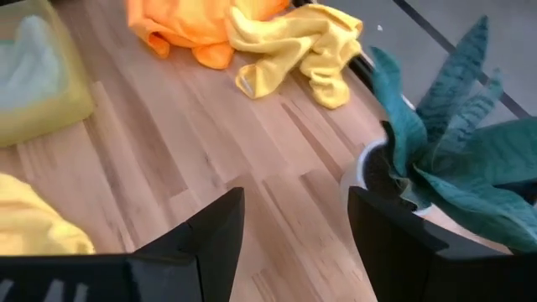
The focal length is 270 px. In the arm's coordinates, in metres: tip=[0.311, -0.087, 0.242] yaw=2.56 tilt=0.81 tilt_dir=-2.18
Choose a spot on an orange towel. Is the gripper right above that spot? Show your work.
Orange towel: at (183, 23)
Going straight down, the gripper lands at: (277, 255)
Offset right in the image ≈ -0.157 m
Offset up in the image ≈ 0.357 m
Image right, in the arm's axes = (cos(yaw), sin(yaw)) = (cos(2.56), sin(2.56)) = (-0.836, 0.549)
Image up, in the arm's axes = (-sin(yaw), cos(yaw)) = (-0.549, -0.836)
Move = offset right * image right + offset up * image up = -0.157 * (-0.836, 0.549) + 0.357 * (-0.549, -0.836) = (-0.065, -0.385) m
Target = tip + move = (0.311, -0.087) + (-0.065, -0.385) = (0.246, -0.472) m
Length of the move = sqrt((-0.065)^2 + (-0.385)^2) = 0.390 m
Lined up (within 0.02 m)? 0.390 >= 0.02, so no
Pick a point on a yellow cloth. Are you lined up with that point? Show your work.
Yellow cloth: at (310, 36)
Going straight down, the gripper lands at: (277, 255)
Offset right in the image ≈ 0.052 m
Offset up in the image ≈ 0.313 m
Image right, in the arm's axes = (cos(yaw), sin(yaw)) = (cos(2.56), sin(2.56)) = (-0.836, 0.549)
Image up, in the arm's axes = (-sin(yaw), cos(yaw)) = (-0.549, -0.836)
Move = offset right * image right + offset up * image up = 0.052 * (-0.836, 0.549) + 0.313 * (-0.549, -0.836) = (-0.215, -0.233) m
Target = tip + move = (0.311, -0.087) + (-0.215, -0.233) = (0.096, -0.320) m
Length of the move = sqrt((-0.215)^2 + (-0.233)^2) = 0.317 m
Lined up (within 0.02 m)? 0.317 >= 0.02, so no
